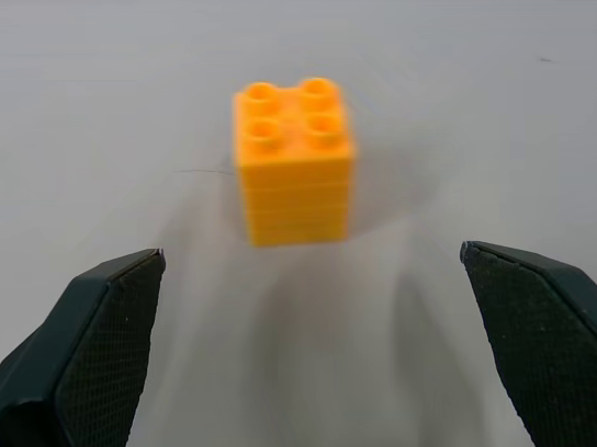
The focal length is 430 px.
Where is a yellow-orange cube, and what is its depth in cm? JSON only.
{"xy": [293, 160], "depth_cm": 11.1}
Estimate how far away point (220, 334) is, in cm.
12.0
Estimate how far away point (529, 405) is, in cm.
7.3
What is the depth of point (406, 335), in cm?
11.9
